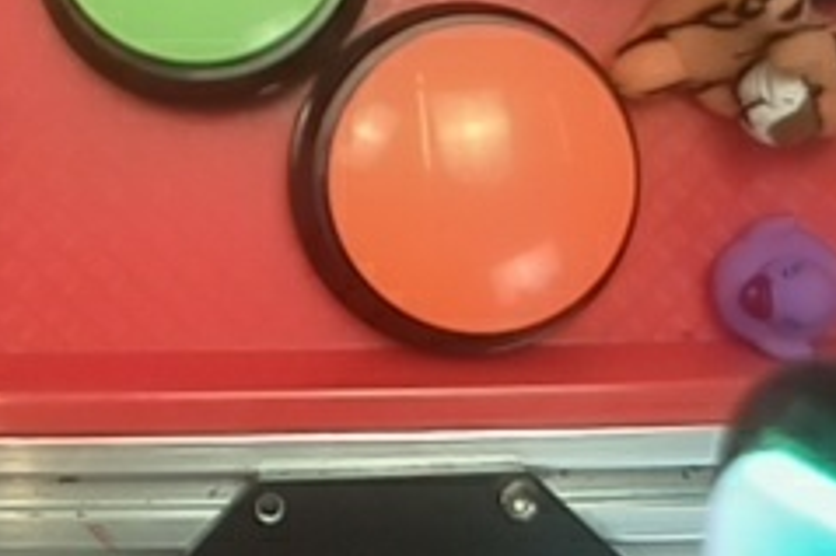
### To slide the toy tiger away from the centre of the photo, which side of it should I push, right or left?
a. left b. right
a

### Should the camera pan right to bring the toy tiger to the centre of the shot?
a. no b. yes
b

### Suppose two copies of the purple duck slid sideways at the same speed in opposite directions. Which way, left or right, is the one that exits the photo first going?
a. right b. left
a

